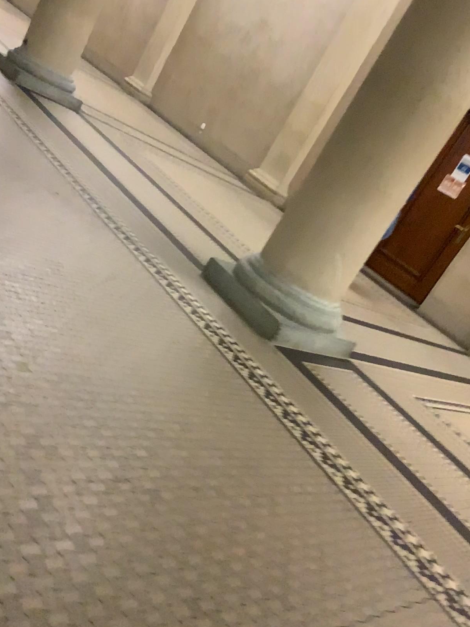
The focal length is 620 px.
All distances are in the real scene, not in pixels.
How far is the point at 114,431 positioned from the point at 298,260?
1864 millimetres

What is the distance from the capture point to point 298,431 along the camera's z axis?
2368 mm

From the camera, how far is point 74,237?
2938mm

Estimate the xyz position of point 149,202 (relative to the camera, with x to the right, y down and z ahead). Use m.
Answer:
(-0.59, -0.77, 4.28)

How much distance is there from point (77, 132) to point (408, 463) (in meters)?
3.68

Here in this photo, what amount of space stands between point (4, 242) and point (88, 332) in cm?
62

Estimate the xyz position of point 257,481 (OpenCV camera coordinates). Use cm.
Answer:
(7, 51, 189)

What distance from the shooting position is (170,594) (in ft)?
4.25

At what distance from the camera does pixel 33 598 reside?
1120 mm

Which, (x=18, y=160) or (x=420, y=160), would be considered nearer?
(x=420, y=160)

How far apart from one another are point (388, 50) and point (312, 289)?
4.13 ft

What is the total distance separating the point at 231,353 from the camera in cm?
270

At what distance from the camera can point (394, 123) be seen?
121 inches

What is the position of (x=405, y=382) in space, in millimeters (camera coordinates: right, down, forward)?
(1054, 425, 3819)

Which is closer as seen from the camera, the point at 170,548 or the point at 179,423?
the point at 170,548

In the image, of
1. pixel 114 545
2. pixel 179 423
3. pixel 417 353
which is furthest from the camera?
pixel 417 353

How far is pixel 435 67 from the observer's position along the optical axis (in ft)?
9.80

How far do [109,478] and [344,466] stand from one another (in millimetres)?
1089

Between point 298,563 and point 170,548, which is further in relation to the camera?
point 298,563

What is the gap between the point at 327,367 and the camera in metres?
3.26

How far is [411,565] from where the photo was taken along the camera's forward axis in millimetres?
1923

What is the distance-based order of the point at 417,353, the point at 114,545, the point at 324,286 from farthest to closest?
the point at 417,353
the point at 324,286
the point at 114,545

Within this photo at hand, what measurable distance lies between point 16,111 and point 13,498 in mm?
3940
